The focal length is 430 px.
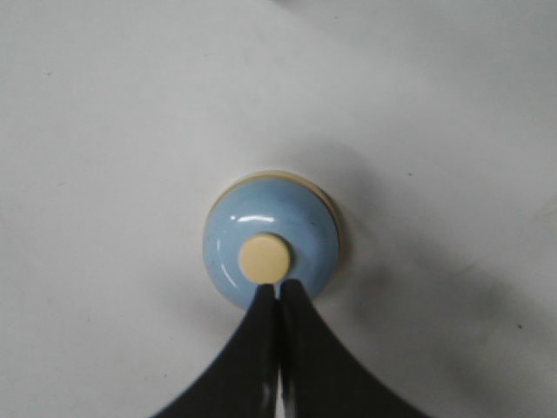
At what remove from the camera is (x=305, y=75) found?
0.650 ft

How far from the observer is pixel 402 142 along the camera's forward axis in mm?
197

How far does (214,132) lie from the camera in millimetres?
203

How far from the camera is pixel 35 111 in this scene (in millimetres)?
207

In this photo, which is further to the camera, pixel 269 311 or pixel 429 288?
pixel 429 288

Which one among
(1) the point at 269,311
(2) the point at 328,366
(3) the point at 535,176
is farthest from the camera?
(3) the point at 535,176

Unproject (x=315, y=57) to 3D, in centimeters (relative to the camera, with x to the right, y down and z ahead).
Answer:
(1.8, -6.5, 19.7)

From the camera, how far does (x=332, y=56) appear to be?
0.197 m

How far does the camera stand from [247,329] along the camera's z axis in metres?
0.088

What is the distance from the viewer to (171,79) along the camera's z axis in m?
0.202

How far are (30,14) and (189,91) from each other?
0.082 m

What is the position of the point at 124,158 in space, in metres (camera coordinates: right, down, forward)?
(-0.073, -0.019, 0.206)

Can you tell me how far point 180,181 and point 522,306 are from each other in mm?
170

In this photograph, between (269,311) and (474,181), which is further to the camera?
(474,181)

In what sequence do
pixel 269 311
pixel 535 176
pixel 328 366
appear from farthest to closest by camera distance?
pixel 535 176
pixel 269 311
pixel 328 366

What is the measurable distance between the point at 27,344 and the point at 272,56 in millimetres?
187

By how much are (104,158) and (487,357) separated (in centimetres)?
20.5

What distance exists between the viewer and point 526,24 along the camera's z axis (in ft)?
0.621

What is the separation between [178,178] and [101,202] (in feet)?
0.131

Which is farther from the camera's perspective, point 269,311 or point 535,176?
point 535,176

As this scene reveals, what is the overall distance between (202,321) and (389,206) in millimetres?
106

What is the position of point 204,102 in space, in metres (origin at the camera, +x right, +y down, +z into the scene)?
(-0.033, -0.045, 0.202)

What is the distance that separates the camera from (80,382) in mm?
218
